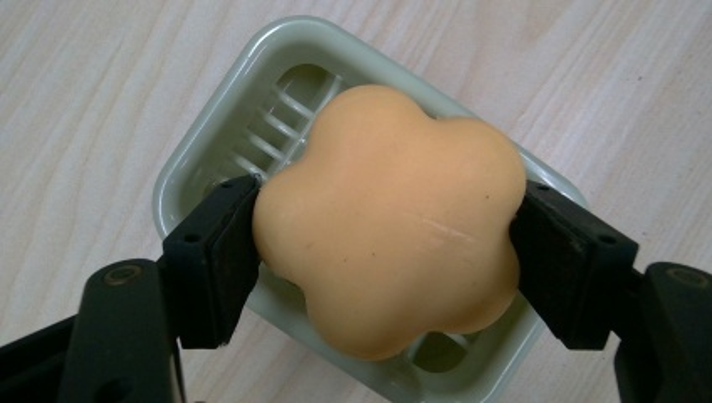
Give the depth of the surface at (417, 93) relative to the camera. About 0.114 meters from the camera.
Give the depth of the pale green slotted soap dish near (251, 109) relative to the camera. About 0.120 meters from the camera.
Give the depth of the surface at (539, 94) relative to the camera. About 0.141 meters from the camera.
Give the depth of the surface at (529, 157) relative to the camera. About 0.105 meters from the camera.
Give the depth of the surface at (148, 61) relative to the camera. About 0.141 meters from the camera.
